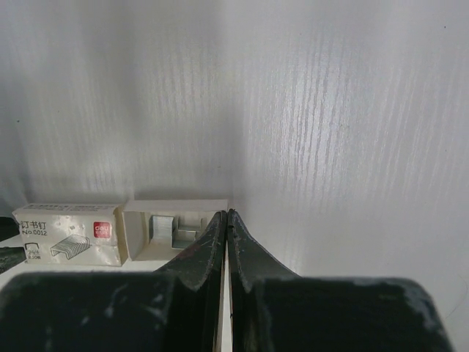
Would the small printed box seen at (61,234) go between two walls 0.07m apart? Return a boolean.
True
Give me the depth of the small printed box seen at (61,234). Answer in m. Round it.
0.15m
How much length does the small printed box seen at (61,234) have in m? Round it.
0.05m
